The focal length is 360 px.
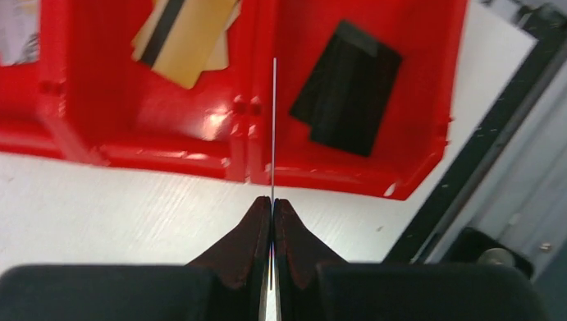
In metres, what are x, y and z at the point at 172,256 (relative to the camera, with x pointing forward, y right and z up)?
(0.310, -0.097, -0.084)

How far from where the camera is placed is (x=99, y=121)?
0.828 ft

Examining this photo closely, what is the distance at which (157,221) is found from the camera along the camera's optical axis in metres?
0.306

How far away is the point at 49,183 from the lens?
303mm

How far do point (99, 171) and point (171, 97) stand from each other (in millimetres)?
90

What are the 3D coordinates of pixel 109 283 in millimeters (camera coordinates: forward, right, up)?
(32, -16, -11)

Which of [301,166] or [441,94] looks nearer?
[441,94]

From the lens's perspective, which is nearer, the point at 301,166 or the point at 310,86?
the point at 301,166

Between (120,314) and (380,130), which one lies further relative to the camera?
(380,130)

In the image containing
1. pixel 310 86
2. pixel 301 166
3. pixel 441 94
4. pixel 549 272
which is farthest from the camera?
pixel 549 272

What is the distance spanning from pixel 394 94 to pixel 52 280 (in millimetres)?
282

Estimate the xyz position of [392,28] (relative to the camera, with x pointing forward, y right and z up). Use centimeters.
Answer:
(28.3, 8.7, 10.5)

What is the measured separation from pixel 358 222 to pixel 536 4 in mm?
249

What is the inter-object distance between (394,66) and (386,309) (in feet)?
0.911

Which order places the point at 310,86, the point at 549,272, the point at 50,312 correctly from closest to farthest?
the point at 50,312, the point at 310,86, the point at 549,272

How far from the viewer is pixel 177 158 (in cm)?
25.3

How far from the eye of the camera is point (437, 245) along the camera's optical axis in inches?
12.05

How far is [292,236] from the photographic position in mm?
99

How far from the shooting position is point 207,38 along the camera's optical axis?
0.929ft

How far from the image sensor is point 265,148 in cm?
23.3

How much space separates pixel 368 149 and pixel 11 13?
307mm

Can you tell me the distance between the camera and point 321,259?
0.272 feet

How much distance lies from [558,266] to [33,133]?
0.436m
